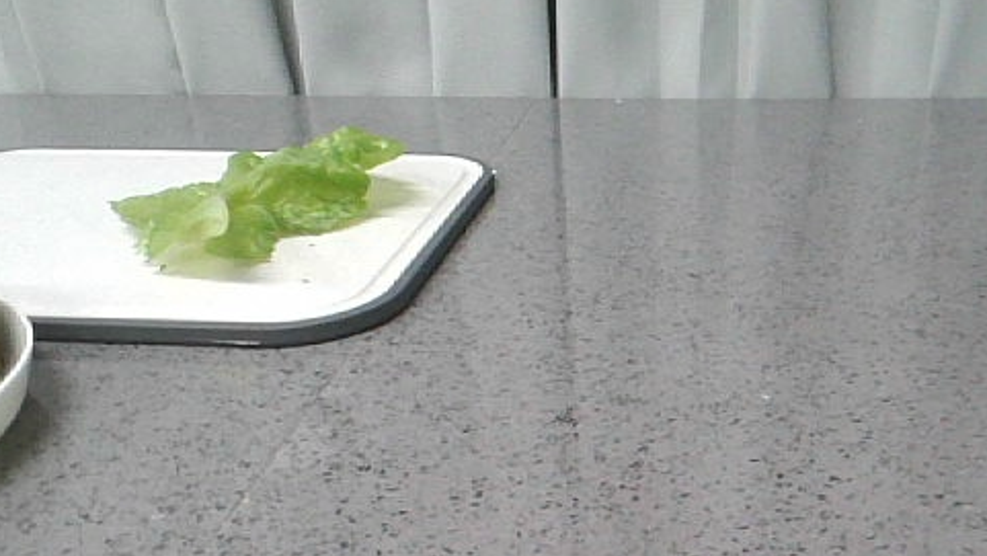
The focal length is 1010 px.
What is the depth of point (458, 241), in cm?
47.7
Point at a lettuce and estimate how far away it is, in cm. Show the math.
Position in the image: (308, 187)
Endpoints: (142, 249), (401, 147)
Size in the image = √((401 - 142)² + (249 - 147)²) = 278 px
Real size ≈ 13.3 cm
Distance = focal length · real size / size in the image = 1010 · 13.3 / 278 = 48.3 cm
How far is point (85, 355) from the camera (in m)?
0.369
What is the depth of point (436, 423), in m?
0.321
